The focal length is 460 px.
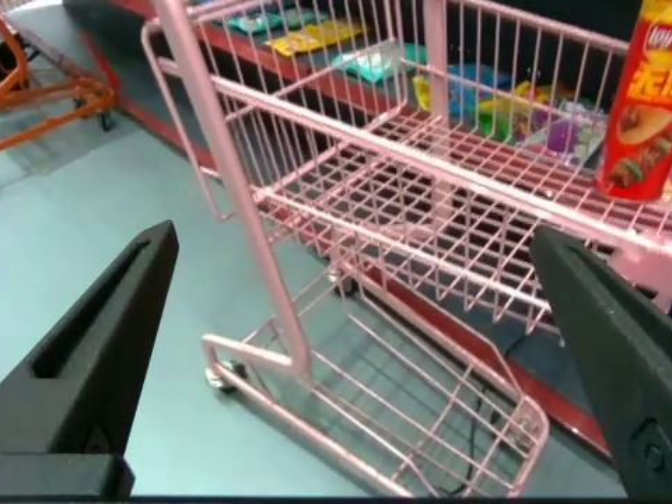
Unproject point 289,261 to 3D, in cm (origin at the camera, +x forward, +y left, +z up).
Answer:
(123.3, 12.7, -2.6)

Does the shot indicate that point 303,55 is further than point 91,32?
No

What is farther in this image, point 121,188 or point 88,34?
point 88,34

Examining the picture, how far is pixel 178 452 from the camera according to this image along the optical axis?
35.26 inches

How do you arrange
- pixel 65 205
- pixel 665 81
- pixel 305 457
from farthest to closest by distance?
pixel 65 205 → pixel 305 457 → pixel 665 81

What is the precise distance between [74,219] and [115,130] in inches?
20.51

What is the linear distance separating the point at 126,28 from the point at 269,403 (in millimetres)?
2299

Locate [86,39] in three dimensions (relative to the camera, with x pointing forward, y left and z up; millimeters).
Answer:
(2306, 1288, 1092)

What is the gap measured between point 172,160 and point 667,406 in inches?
67.85

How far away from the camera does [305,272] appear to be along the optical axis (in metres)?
1.202

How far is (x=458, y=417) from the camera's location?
89.0cm

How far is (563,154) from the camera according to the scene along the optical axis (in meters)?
0.700

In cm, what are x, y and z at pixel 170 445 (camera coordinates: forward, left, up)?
(90.5, 33.7, -39.5)

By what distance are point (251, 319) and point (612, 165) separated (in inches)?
33.87

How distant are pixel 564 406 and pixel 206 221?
1.054 metres

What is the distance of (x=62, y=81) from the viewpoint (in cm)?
203.8

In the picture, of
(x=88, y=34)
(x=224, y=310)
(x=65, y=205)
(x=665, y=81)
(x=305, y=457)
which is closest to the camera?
(x=665, y=81)

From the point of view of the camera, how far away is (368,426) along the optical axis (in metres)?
0.900

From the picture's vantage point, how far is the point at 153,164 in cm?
161.6

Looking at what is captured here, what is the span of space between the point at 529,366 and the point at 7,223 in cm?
156.4

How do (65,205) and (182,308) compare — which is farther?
(65,205)

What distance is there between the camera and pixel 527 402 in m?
0.826

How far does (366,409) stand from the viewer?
3.027 ft
